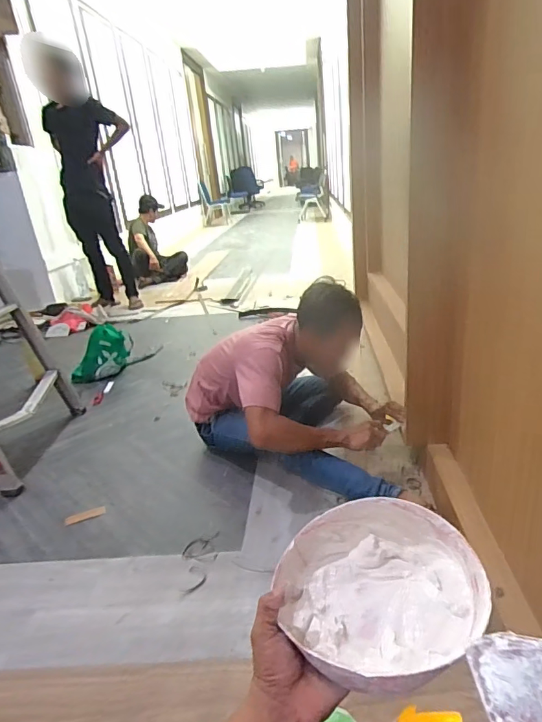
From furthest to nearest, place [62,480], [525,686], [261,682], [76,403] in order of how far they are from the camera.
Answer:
1. [76,403]
2. [62,480]
3. [261,682]
4. [525,686]

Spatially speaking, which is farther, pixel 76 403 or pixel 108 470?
pixel 76 403

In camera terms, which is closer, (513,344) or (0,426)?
(513,344)

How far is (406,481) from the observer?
138.1 cm

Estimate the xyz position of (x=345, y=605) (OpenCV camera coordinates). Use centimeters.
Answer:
(8.5, 27.7, 51.3)

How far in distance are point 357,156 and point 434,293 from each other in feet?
4.755

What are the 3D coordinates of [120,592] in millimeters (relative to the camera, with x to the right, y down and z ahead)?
(-361, 564, 1146)

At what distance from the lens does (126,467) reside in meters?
1.655

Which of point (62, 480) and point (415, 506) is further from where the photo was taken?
point (62, 480)

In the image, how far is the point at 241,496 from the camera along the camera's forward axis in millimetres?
1404

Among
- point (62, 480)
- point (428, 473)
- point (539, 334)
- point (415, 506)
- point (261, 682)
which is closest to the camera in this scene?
point (261, 682)

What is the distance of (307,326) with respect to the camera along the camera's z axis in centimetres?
137.8

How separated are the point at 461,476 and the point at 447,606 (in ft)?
2.516

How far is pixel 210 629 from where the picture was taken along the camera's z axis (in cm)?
101.3

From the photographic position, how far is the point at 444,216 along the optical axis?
1.087 m

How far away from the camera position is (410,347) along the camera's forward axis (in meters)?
1.249

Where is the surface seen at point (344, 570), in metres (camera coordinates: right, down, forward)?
(0.088, 0.251, 0.545)

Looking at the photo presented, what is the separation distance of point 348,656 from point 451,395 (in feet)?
2.913

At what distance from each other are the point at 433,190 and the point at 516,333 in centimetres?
44.3

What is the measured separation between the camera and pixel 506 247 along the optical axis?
2.796 ft

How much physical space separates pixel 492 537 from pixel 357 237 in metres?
1.880

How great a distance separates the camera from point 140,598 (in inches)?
43.89

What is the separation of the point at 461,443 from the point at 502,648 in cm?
84.6
